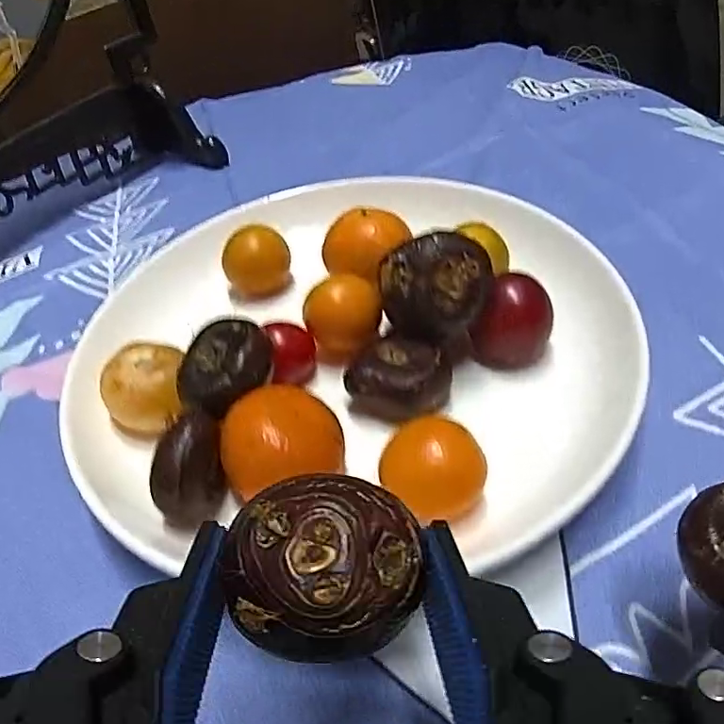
Sharing only one half of the picture, left or right, which half would mostly show the white plate at (557, 423)?
Answer: right
After a quarter turn to the right, which edge would the white plate at (557, 423) be closer to, the top or bottom?
Answer: bottom
